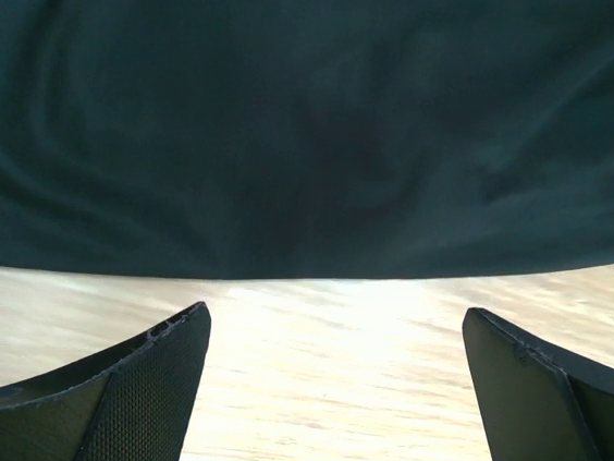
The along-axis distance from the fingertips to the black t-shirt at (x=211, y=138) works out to 9.9 cm.
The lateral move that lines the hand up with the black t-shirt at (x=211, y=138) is 6.3 cm left.
